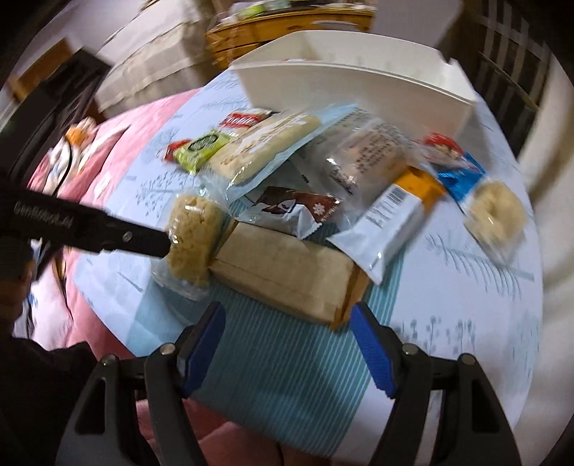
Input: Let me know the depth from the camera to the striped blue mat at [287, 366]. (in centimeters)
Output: The depth is 15.6 centimeters.
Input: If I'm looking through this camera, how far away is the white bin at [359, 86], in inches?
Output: 7.3 inches.
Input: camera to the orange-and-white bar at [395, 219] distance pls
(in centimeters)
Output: Roughly 16.8 centimeters.
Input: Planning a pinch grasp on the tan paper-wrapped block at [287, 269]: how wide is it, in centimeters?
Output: Around 5.9 centimeters across.
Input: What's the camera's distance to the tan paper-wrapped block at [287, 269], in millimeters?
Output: About 174 millimeters from the camera.
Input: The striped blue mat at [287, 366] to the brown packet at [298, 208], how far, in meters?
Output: Somewhere around 0.128 meters.
